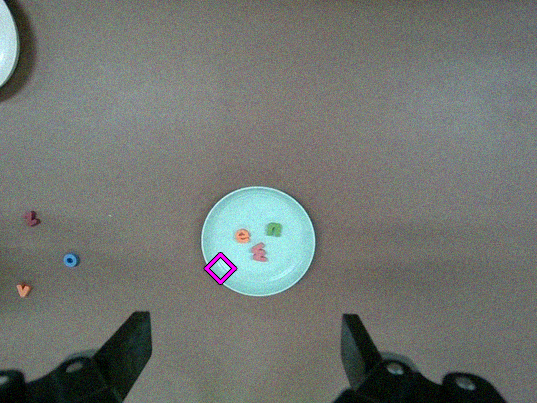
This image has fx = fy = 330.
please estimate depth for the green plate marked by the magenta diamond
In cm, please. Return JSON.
{"value_cm": 59}

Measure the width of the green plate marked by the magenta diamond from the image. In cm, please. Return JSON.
{"value_cm": 20}

